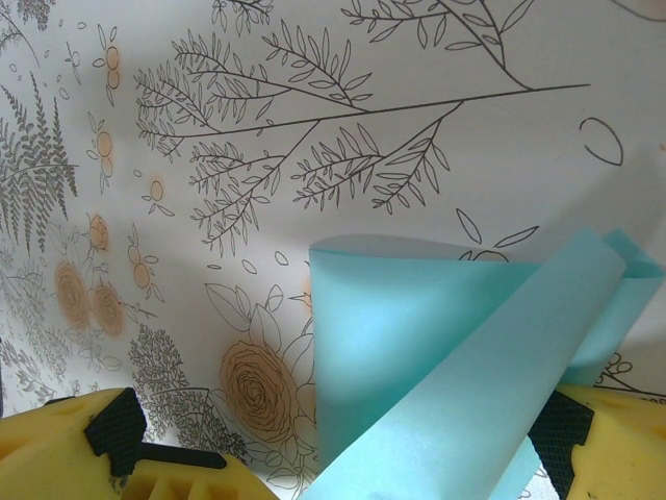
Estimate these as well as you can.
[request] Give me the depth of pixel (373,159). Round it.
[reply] 11cm.
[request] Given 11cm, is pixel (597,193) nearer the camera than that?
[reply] Yes.
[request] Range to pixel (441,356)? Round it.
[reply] 10cm.
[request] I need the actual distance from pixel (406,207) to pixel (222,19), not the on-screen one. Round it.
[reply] 9cm.
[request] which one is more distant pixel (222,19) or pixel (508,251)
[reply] Pixel (222,19).
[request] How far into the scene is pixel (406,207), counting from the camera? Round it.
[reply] 10cm.
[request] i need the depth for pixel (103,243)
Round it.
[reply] 20cm.
